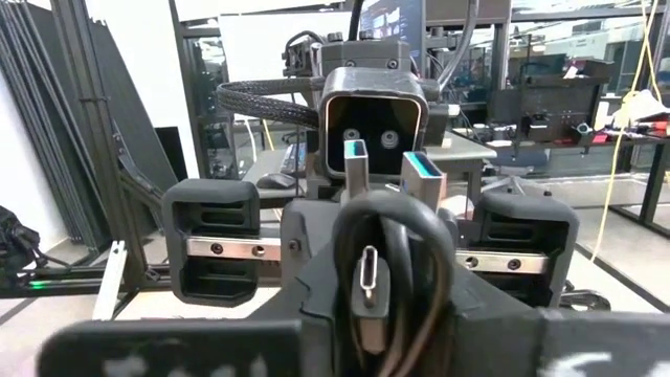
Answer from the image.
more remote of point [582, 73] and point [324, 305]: Point [582, 73].
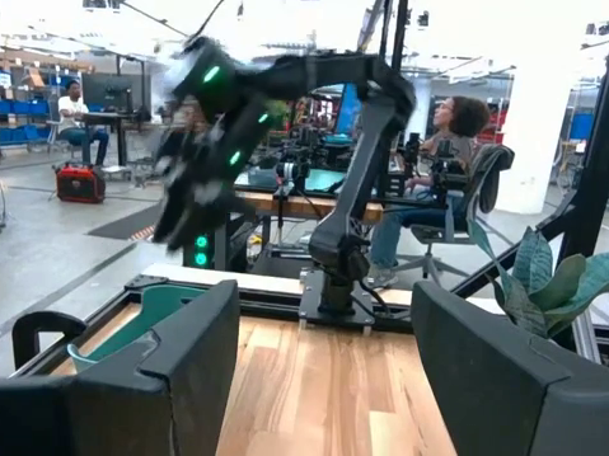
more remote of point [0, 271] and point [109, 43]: Point [109, 43].
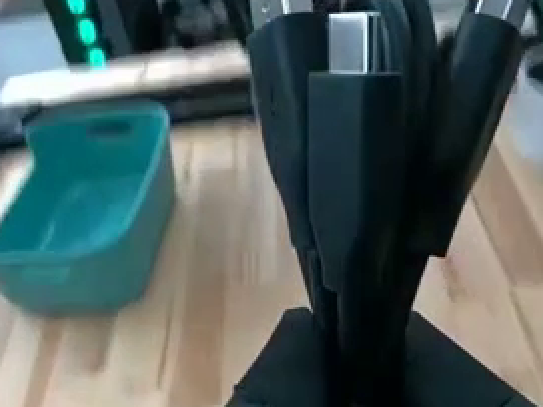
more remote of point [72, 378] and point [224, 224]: Point [224, 224].
